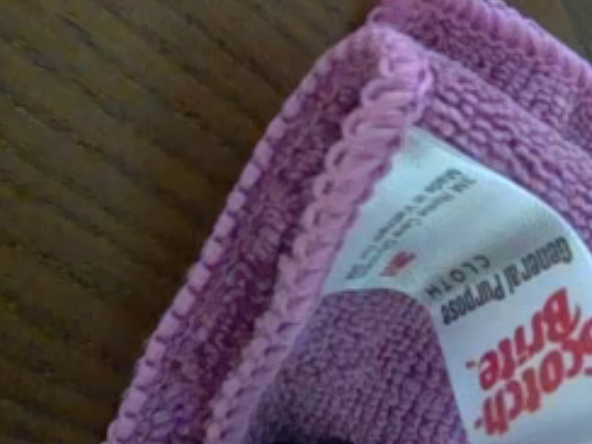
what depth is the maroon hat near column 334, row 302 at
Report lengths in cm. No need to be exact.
No maroon hat visible
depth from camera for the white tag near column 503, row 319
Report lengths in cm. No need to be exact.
10 cm
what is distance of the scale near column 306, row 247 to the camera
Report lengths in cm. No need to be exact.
No scale in this image
